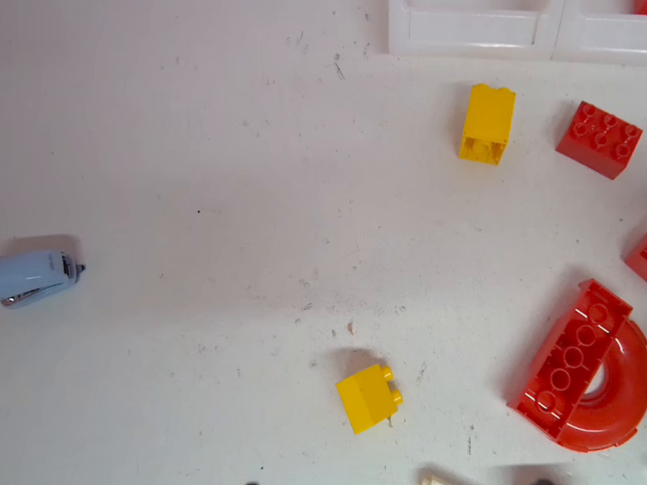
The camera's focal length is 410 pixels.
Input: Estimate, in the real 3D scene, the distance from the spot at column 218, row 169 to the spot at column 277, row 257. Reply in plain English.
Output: Straight-line distance, the spot at column 218, row 169 to the spot at column 277, row 257: 0.085 m.
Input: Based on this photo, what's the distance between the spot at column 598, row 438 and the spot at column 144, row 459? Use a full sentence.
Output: Between the spot at column 598, row 438 and the spot at column 144, row 459, the distance is 0.304 m.
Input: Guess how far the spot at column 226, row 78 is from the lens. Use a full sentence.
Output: Seen from the camera, the spot at column 226, row 78 lies at a depth of 0.372 m.
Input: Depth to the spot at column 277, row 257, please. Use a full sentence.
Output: The camera is separated from the spot at column 277, row 257 by 0.320 m.
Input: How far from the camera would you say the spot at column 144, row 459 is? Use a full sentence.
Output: The spot at column 144, row 459 sits 0.298 m from the camera.
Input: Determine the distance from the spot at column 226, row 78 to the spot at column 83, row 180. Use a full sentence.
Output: The vector from the spot at column 226, row 78 to the spot at column 83, row 180 has a length of 0.137 m.
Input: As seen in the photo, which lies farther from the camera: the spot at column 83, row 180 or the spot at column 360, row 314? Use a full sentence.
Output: Of the spot at column 83, row 180 and the spot at column 360, row 314, the more distant from the viewpoint is the spot at column 83, row 180.
